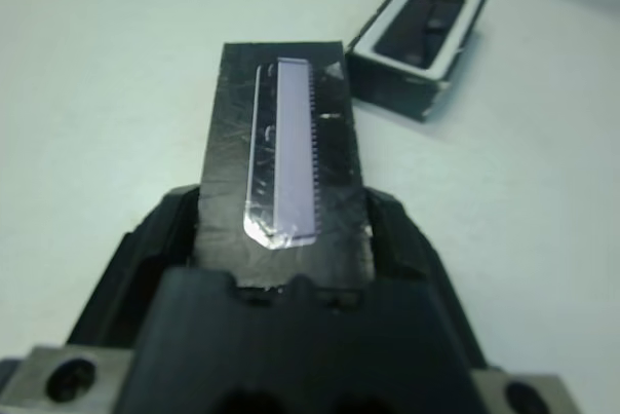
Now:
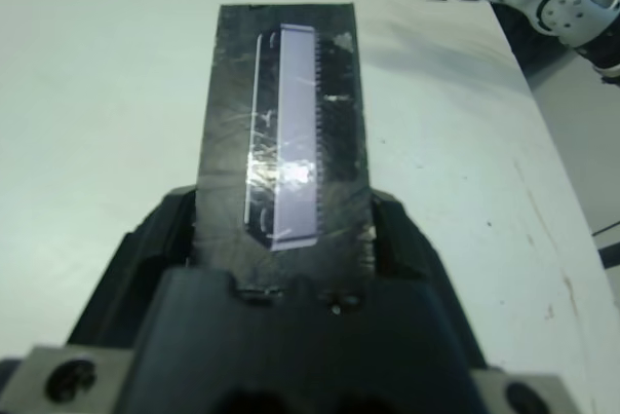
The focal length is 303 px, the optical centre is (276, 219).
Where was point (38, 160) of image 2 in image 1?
[196, 21]
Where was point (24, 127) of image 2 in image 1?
[191, 3]
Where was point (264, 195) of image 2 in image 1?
moved
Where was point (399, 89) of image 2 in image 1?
[556, 6]
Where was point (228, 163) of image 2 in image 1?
moved
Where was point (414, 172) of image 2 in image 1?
[557, 72]
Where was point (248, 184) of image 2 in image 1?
moved
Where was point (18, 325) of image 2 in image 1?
[162, 106]
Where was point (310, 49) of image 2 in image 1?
moved
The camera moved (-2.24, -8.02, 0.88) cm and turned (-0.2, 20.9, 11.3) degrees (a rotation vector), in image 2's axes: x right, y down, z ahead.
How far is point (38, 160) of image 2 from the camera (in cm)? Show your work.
In image 1: (196, 21)
Lens distortion: small
With the camera's turn undone = (196, 21) rotated by (0.2, -20.9, -11.3) degrees = (8, 12)
Disparity in y = 12 − 160 = -148 px
Pixels from centre = 12 − 219 = -207 px
Depth = (focal length × move down − pixels from centre × move ahead) / disparity = (303 × (-8.02) − (-207) × 0.88) / (-148) = (-2430.06 − (-182.16)) / (-148) = -2247.9 / (-148) = 15.2 cm
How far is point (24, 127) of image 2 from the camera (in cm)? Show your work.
In image 1: (191, 3)
Lens distortion: small
With the camera's turn undone = (191, 3) rotated by (0.2, -20.9, -11.3) degrees = (-5, -11)
Disparity in y = -11 − 127 = -138 px
Pixels from centre = -11 − 219 = -230 px
Depth = (focal length × move down − pixels from centre × move ahead) / disparity = (303 × (-8.02) − (-230) × 0.88) / (-138) = (-2430.06 − (-202.4)) / (-138) = -2227.66 / (-138) = 16.1 cm
